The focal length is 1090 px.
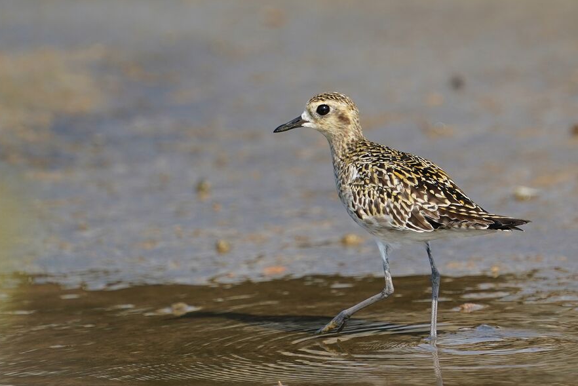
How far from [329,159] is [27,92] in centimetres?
493

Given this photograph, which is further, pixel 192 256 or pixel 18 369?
pixel 192 256

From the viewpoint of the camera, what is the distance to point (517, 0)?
1815cm

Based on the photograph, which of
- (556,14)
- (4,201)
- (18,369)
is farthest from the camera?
(556,14)

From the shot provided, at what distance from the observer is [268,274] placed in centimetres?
950

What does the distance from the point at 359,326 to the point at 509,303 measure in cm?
120

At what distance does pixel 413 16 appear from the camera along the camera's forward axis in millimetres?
17901

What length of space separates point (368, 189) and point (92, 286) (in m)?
2.73

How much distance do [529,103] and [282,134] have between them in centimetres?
323

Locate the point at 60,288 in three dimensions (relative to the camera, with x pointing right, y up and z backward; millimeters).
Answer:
(-1951, -812, -9307)

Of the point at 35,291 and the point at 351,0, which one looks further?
the point at 351,0

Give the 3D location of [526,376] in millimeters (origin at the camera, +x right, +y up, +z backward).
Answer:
(1439, -1112, -6555)

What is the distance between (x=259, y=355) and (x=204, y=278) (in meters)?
2.25

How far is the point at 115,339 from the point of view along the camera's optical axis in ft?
25.8

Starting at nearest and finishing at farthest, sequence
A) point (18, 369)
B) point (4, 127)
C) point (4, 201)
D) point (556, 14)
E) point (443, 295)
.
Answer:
point (4, 201) < point (18, 369) < point (443, 295) < point (4, 127) < point (556, 14)

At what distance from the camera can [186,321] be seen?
8.30 meters

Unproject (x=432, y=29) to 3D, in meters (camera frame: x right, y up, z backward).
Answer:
(2.29, 2.60, -17.21)

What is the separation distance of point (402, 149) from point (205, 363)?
6.00m

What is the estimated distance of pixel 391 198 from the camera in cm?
781

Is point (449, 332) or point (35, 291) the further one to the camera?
point (35, 291)

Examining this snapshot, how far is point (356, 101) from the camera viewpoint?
47.6 ft

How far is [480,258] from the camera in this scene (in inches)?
377

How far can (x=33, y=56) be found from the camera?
16.5 metres
